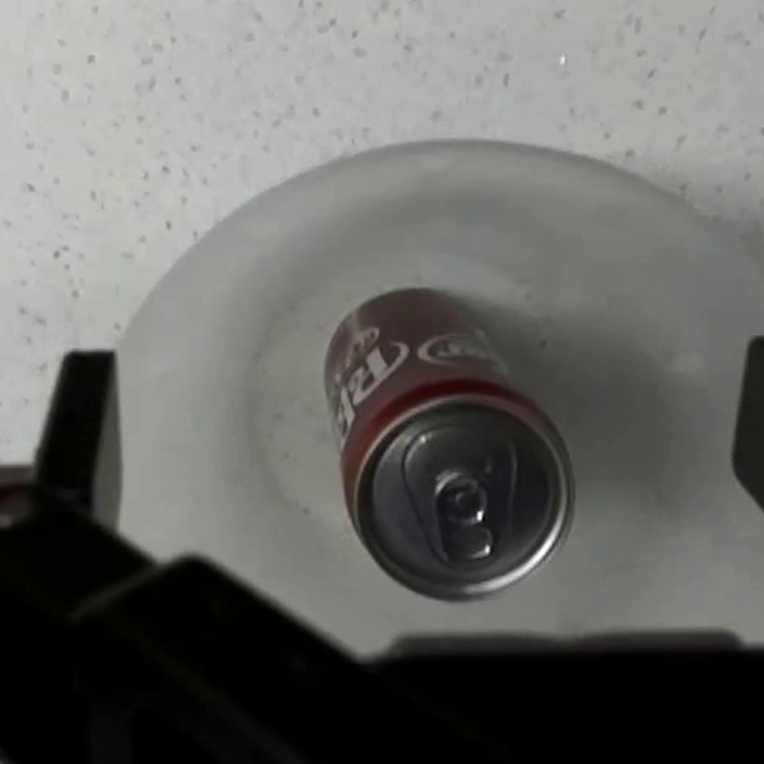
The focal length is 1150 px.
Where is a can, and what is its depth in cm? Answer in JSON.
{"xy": [459, 483], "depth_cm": 26.4}
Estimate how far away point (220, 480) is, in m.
0.368
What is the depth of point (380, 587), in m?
0.396
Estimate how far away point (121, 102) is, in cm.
37.1
